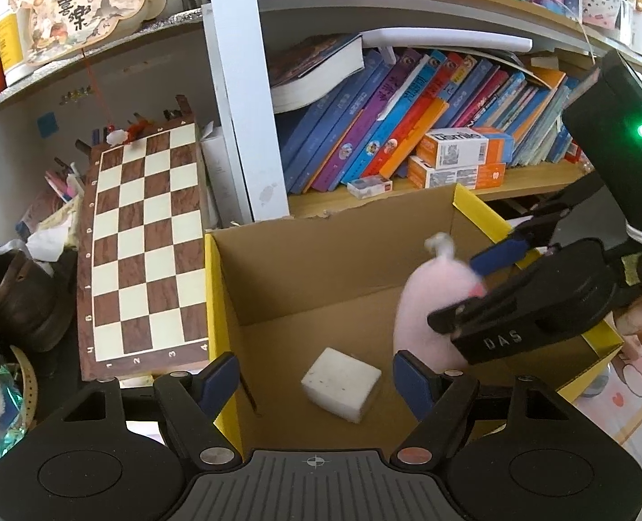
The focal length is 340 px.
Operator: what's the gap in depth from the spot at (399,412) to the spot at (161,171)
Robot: 0.075 m
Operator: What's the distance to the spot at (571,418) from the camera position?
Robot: 0.059 m
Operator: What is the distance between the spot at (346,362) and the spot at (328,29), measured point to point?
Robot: 0.526 m
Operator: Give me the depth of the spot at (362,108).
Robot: 0.401 m
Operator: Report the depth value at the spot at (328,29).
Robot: 0.479 m
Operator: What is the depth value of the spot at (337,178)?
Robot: 0.447 m
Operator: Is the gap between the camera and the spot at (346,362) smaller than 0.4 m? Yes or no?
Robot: yes
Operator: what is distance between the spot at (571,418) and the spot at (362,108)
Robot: 0.414 m
